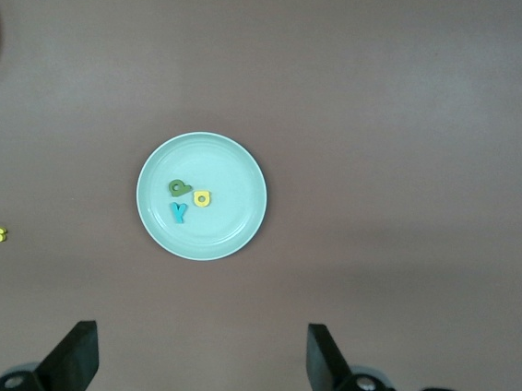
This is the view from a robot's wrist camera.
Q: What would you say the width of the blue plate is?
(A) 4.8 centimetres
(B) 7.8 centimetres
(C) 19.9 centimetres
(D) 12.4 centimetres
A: C
